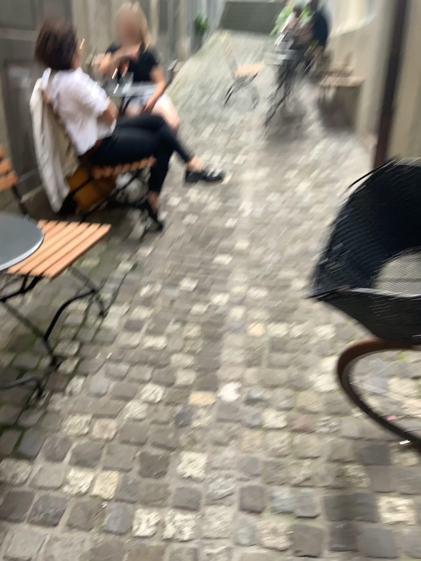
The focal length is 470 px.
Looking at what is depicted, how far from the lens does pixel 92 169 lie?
9.41ft

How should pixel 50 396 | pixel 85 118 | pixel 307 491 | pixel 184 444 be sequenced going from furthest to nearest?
pixel 85 118, pixel 50 396, pixel 184 444, pixel 307 491

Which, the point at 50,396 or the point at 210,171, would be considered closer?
the point at 50,396

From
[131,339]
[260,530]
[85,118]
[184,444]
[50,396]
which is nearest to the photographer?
[260,530]

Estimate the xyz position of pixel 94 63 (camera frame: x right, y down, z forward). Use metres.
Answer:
(-0.84, -1.54, 3.43)

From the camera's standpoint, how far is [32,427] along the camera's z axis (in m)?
1.70

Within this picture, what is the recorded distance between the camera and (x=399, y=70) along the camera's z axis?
3.47 metres

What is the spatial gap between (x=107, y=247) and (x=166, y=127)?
2.83 ft

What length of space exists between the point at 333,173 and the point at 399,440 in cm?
287

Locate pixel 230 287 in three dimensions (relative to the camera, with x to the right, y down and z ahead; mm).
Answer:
(112, 69, 2553)

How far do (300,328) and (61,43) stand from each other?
2.00m

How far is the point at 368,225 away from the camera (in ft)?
3.66

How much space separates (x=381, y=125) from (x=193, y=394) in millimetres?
2931

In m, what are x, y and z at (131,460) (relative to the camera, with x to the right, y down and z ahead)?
(-0.27, 0.63, 1.60)

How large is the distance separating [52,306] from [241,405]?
3.51ft

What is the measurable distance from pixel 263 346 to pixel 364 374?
0.49m

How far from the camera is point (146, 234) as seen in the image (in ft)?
9.98

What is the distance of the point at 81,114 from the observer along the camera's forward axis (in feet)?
8.90

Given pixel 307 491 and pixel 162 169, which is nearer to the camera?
pixel 307 491

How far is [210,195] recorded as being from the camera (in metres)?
3.69

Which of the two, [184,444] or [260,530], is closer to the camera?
[260,530]

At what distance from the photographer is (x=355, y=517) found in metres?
1.43

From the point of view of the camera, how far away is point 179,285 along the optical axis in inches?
100
